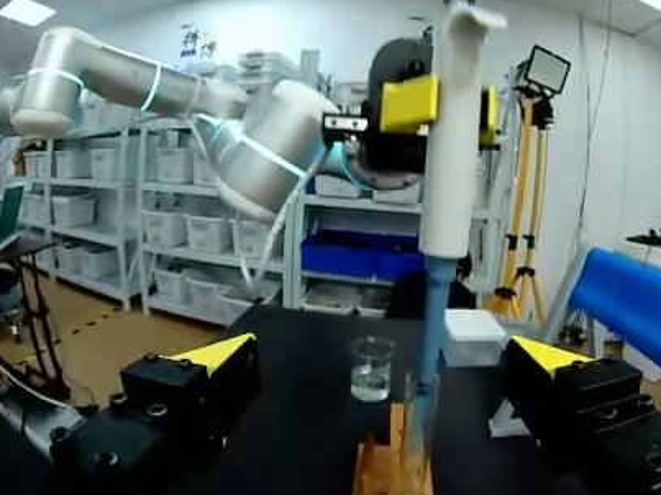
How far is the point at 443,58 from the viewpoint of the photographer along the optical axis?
0.136 m

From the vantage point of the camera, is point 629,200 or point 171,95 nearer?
point 171,95

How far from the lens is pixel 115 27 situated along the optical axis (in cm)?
255.5

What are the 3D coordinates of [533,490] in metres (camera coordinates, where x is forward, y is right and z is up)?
(0.264, 0.208, -0.282)

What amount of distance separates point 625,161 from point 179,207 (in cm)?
361.1

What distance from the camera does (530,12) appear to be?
1.875 metres

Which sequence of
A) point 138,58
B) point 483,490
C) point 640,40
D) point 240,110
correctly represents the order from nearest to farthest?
point 483,490
point 138,58
point 240,110
point 640,40

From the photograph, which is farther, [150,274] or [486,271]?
[150,274]

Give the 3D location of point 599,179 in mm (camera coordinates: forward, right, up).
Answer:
(2021, 2037, 492)

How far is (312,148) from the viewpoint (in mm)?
386

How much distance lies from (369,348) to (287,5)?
2.705 meters

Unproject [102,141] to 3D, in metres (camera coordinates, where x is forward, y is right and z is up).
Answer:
(2.653, -2.208, 0.918)

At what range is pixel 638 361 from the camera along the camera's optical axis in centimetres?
144.5

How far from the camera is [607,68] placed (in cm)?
182.8

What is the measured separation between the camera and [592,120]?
193.8cm

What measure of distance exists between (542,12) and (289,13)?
6.613ft

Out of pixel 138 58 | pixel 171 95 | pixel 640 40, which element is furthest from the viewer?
pixel 640 40

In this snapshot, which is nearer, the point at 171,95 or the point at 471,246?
the point at 171,95

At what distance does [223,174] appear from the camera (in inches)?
15.80

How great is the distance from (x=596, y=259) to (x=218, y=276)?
2.318 m

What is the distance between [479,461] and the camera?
13.10 inches

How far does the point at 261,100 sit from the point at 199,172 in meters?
0.611

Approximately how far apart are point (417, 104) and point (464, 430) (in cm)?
42.4
